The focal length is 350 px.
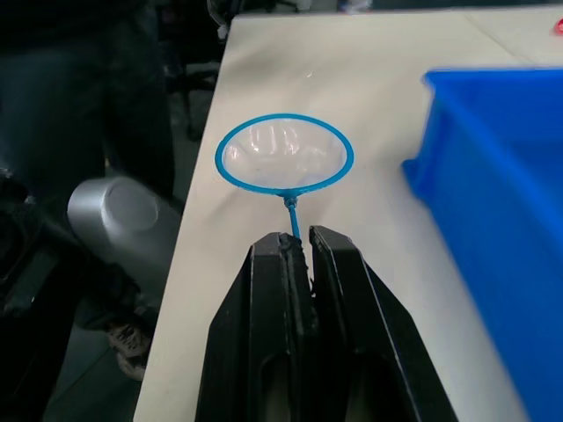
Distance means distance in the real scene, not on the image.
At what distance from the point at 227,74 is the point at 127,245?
9.71 inches

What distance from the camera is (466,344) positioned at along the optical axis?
7.30 inches

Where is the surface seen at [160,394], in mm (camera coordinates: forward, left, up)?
(175, 63, -94)

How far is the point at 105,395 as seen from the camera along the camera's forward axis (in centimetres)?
77.8

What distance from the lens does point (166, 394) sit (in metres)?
0.175

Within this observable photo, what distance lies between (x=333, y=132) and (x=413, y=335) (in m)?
0.151

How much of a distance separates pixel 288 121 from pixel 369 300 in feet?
0.480

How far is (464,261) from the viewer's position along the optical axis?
211mm

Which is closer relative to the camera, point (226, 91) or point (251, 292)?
point (251, 292)

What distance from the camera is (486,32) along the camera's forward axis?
1.726 ft

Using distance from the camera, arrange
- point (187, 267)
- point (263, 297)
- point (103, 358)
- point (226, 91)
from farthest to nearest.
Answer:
point (103, 358) → point (226, 91) → point (187, 267) → point (263, 297)

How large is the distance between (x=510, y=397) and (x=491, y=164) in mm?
114

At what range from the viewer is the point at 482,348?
0.184m

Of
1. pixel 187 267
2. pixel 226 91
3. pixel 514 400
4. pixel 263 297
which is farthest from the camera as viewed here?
pixel 226 91

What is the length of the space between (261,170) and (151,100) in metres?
0.675

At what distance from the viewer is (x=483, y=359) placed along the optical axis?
180 mm

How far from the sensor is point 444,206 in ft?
0.758

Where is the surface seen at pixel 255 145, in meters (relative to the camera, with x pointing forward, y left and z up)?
(0.195, 0.016, 0.037)

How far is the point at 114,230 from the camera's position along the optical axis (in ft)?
1.128

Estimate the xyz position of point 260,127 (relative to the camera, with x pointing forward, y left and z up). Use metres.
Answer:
(0.193, 0.012, 0.046)

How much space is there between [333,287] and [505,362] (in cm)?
16.5

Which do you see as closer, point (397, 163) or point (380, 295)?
point (380, 295)

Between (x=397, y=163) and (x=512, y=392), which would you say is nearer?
(x=512, y=392)
